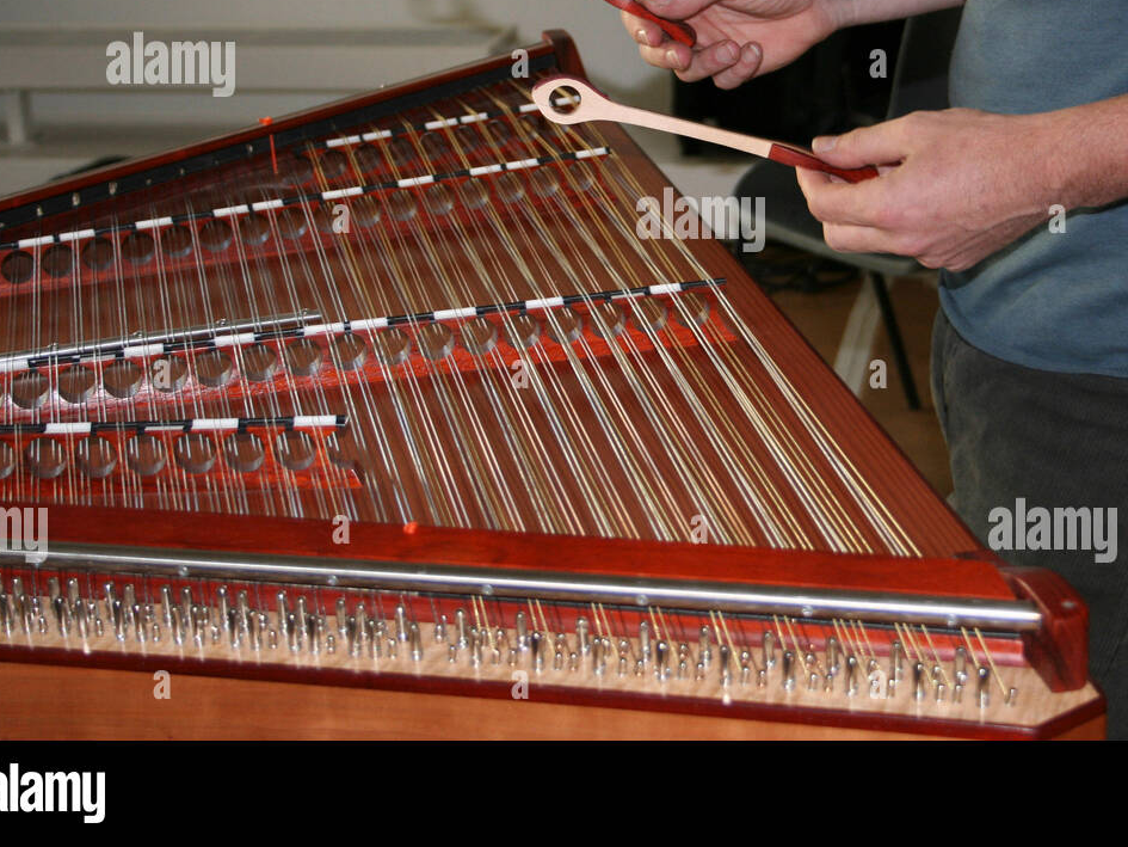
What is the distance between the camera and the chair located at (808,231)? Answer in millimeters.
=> roughly 3196 millimeters
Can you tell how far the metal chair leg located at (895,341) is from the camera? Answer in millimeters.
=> roughly 3480 millimeters
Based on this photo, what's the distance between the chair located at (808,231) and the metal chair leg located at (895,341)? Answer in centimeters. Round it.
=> roughly 36 centimeters
